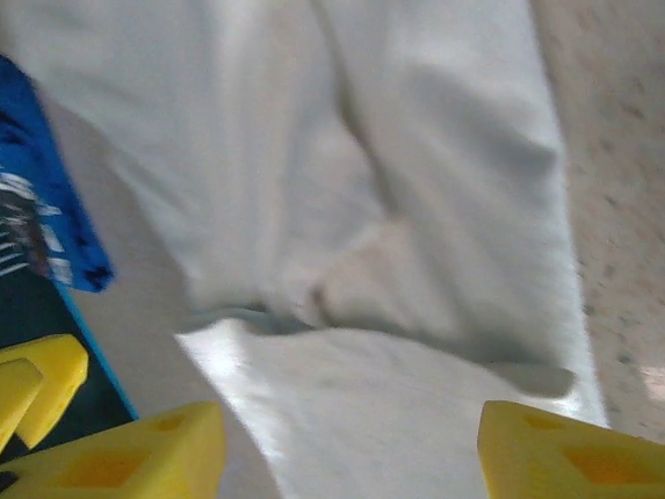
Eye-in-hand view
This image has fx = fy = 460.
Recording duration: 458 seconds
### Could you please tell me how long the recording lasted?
The recording lasted 458 seconds.

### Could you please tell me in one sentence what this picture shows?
A pale, folded cloth lies on a speckled surface, with yellow gripper fingers at the bottom of the view and a blue packet-like item at the left.

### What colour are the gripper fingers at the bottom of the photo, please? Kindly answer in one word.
Yellow

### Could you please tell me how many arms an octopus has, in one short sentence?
An octopus has eight arms.

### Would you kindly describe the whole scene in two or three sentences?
A creased, whitish cloth with a fold across it fills most of the view and rests on a speckled, beige-grey surface. At the left there is a shiny blue item with white markings, next to a dark area with a bright blue edge. Yellow gripper parts appear along the bottom and at the lower left.

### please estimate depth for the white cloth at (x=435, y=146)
141 millimeters

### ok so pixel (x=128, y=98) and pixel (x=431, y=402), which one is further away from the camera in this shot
pixel (x=128, y=98)

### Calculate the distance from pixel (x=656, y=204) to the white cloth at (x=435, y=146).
61 millimeters

